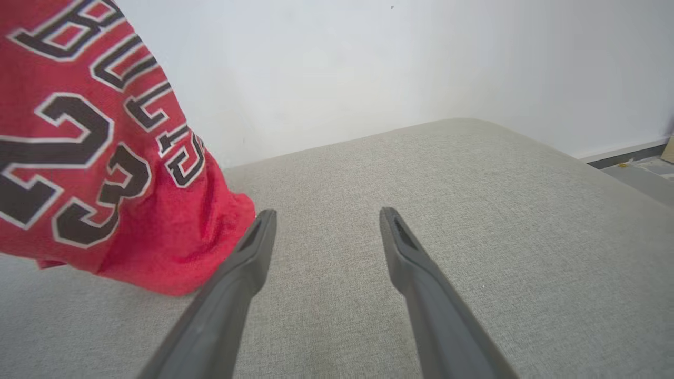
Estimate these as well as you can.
The depth of the surface at x=280, y=153 is 64.0 centimeters.
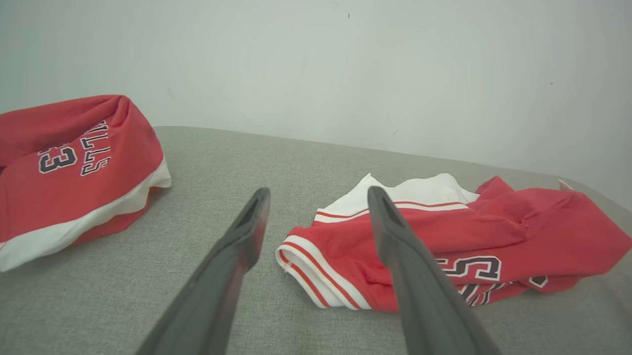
The depth of the surface at x=73, y=244 is 20.9 centimeters.
